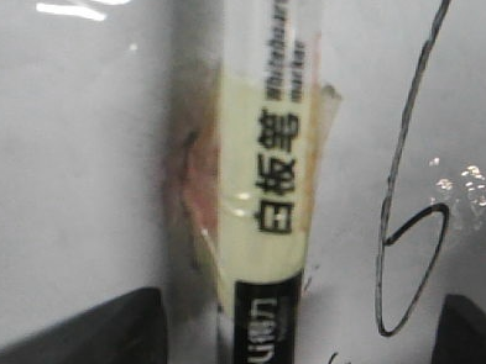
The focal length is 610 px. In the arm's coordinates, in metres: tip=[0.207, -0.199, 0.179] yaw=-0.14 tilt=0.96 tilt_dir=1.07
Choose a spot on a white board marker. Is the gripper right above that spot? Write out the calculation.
White board marker: at (264, 199)
Where the gripper would land: (298, 336)
Offset right in the picture ≈ -0.017 m
Offset up in the picture ≈ 0.018 m
Picture right, in the arm's axes = (cos(yaw), sin(yaw)) = (cos(-0.14), sin(-0.14)) = (0.990, -0.140)
Picture up, in the arm's axes = (-sin(yaw), cos(yaw)) = (0.140, 0.990)
Move = offset right * picture right + offset up * picture up = -0.017 * (0.990, -0.140) + 0.018 * (0.140, 0.990) = (-0.014, 0.020) m
Goal = tip + move = (0.207, -0.199) + (-0.014, 0.020) = (0.193, -0.179) m
Distance to move = sqrt((-0.014)^2 + 0.020^2) = 0.024 m
Lined up (within 0.02 m)? 0.024 >= 0.02, so no
